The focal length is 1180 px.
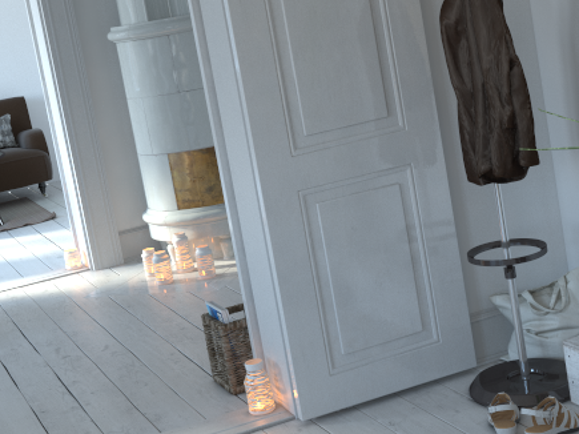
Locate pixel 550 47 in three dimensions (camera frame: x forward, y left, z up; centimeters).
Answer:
(411, -90, 59)

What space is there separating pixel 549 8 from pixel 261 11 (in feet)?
3.44

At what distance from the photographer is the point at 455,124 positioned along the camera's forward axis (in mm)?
4096

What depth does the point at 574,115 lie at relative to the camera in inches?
161

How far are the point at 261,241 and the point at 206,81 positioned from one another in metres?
0.59

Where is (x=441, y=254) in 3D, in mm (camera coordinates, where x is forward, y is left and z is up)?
(4036, -511, -126)

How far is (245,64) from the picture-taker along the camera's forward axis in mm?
3683

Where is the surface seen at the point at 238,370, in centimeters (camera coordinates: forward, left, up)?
(433, 19, -56)

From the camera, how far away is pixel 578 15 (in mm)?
3925

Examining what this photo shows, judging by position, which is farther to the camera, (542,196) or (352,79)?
(542,196)

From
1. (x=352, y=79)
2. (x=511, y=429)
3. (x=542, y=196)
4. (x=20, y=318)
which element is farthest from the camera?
(x=20, y=318)

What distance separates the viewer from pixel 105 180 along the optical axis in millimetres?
6681

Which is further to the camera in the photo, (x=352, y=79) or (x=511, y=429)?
(x=352, y=79)

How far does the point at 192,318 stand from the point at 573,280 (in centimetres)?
195

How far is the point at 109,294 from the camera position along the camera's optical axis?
6.11 m

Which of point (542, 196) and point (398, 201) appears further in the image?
point (542, 196)

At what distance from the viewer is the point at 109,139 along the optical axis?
22.0 feet

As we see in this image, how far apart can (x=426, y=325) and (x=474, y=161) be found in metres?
0.65

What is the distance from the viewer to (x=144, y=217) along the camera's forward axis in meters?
6.58

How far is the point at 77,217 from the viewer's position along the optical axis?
6766 mm

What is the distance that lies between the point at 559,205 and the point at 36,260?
13.0ft

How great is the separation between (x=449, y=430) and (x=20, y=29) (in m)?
7.59

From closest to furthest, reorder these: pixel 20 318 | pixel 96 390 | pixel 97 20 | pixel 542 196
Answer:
pixel 542 196, pixel 96 390, pixel 20 318, pixel 97 20
